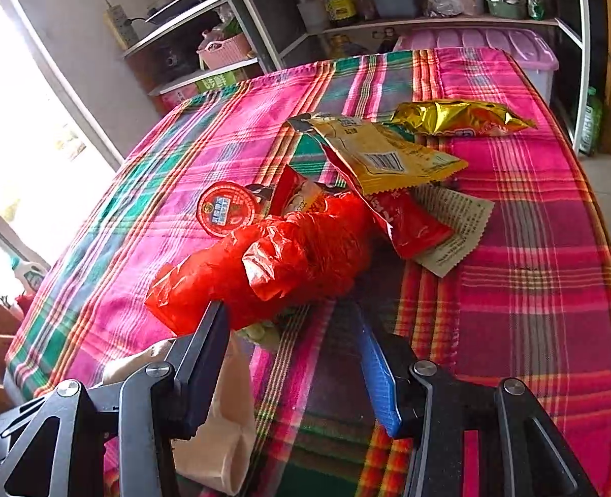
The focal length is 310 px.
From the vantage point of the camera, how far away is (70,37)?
0.796 meters

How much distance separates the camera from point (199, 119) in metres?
0.437

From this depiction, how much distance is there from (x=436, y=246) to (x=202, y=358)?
13.8cm

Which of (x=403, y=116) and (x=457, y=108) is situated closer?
(x=457, y=108)

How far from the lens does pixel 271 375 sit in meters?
0.159

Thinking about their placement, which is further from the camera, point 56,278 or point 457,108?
point 56,278

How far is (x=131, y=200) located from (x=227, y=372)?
313mm

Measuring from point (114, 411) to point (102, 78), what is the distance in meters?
1.497

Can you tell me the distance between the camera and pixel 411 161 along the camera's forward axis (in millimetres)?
166

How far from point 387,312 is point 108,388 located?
134 millimetres

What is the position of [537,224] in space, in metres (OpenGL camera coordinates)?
(0.143, 0.012, -0.153)

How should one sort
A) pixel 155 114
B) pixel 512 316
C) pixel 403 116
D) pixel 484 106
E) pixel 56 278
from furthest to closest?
1. pixel 155 114
2. pixel 56 278
3. pixel 403 116
4. pixel 484 106
5. pixel 512 316

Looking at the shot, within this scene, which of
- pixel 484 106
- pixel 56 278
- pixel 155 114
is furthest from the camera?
pixel 155 114

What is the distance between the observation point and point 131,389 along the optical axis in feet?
0.209

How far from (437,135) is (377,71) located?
0.578 ft

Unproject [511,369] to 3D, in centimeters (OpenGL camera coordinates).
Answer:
(9.7, -5.8, -11.6)

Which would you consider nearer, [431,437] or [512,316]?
[431,437]

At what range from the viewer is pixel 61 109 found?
96.6cm

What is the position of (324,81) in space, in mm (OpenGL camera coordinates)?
(28, 220, -372)

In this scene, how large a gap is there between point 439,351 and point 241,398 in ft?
0.318

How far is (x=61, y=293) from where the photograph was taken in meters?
0.287

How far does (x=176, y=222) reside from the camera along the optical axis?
0.281 meters

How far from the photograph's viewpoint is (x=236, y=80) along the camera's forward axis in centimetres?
109.8
